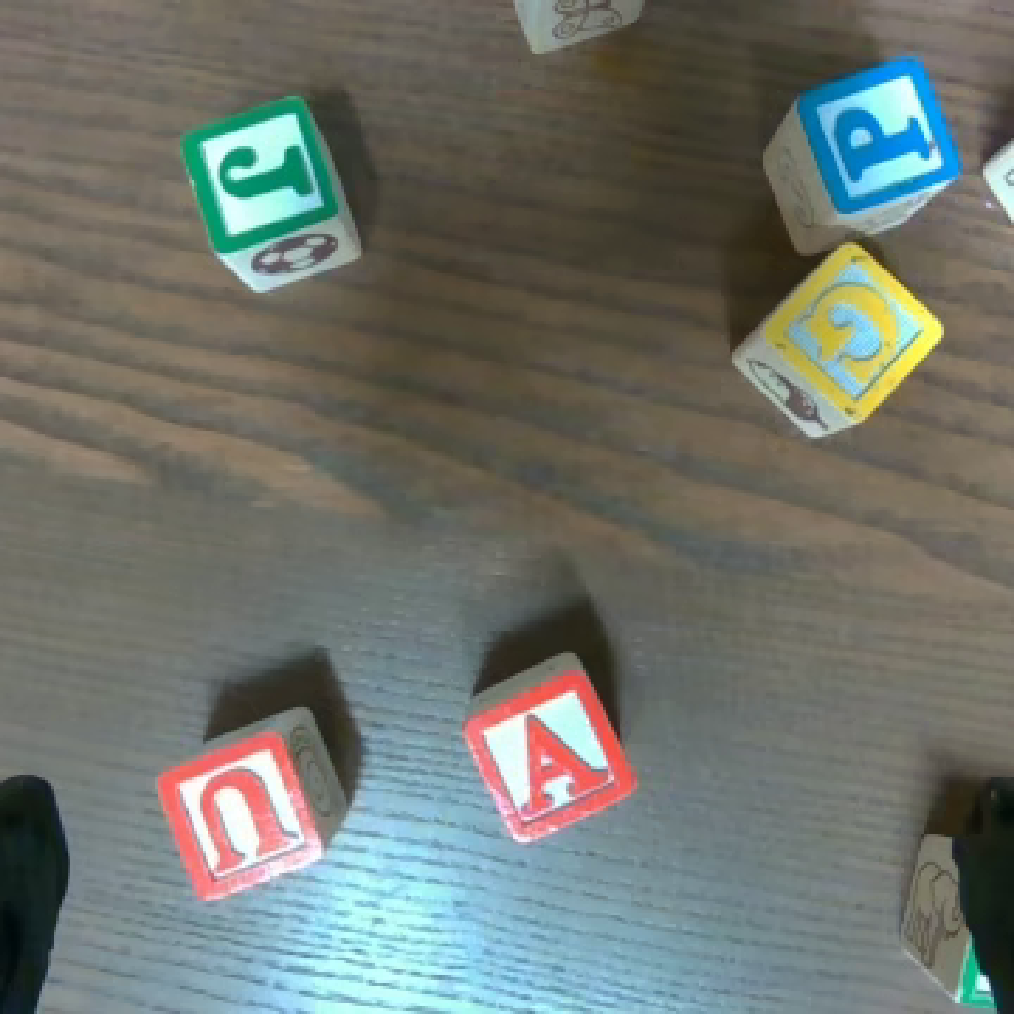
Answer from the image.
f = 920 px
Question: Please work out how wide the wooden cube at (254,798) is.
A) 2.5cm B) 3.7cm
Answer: B)

